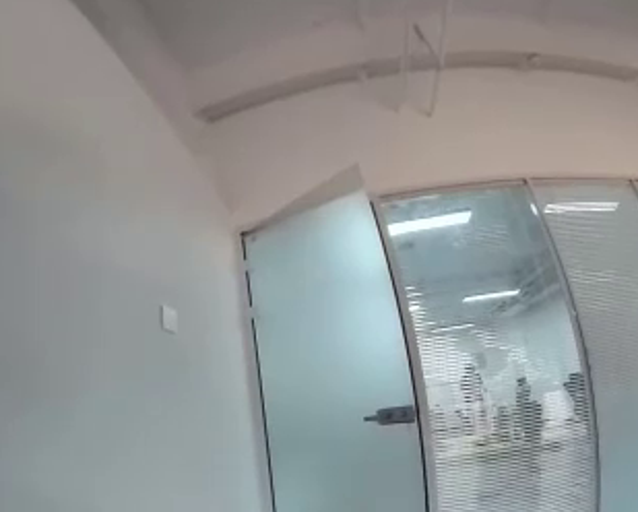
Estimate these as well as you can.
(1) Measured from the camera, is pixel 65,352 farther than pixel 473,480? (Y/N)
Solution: N.
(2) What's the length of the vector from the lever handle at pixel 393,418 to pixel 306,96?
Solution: Around 2.49 meters.
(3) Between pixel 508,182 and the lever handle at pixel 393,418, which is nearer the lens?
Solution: That's the lever handle at pixel 393,418.
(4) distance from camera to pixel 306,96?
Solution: Estimated at 2.66 meters.
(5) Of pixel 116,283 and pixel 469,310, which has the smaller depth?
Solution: Pixel 116,283 is nearer the lens.
